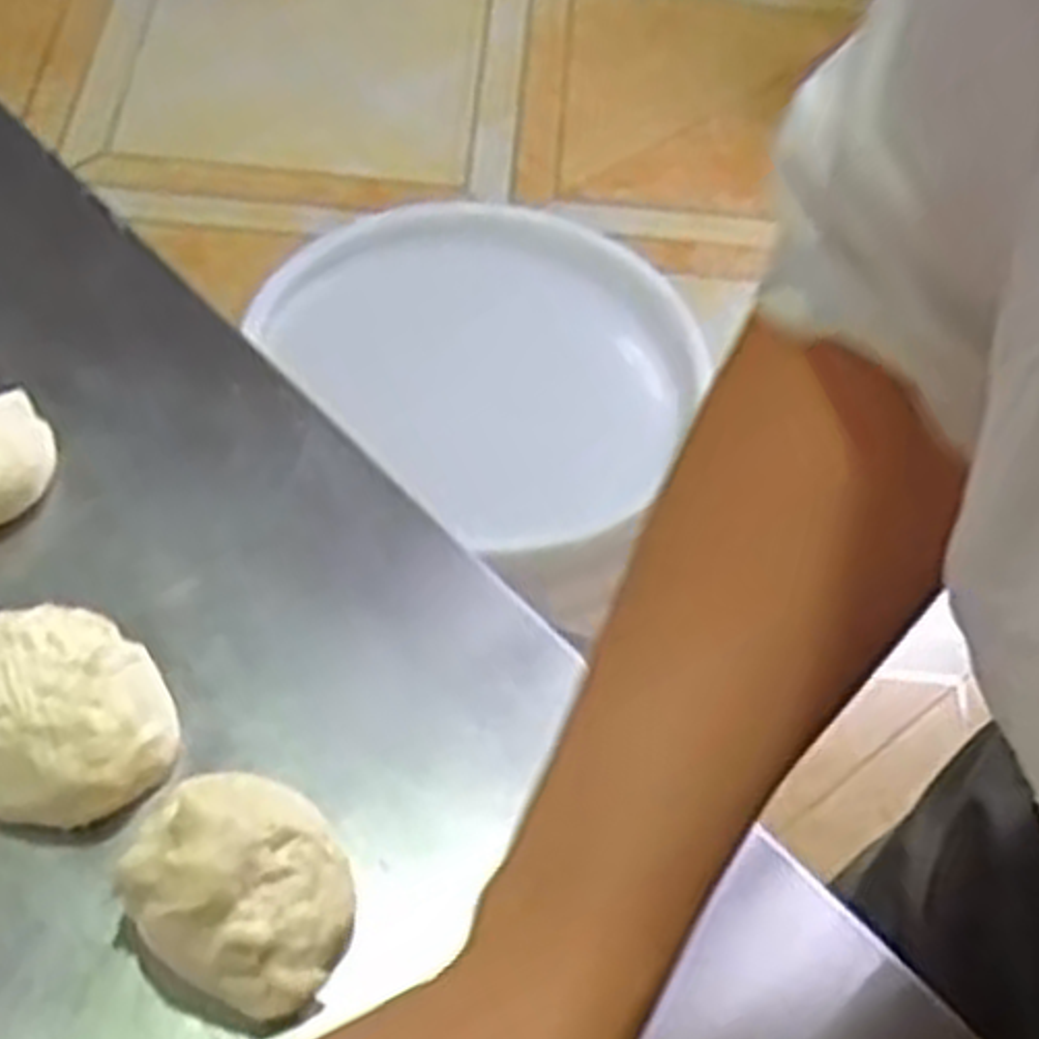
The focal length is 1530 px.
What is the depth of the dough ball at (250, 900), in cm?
49.4
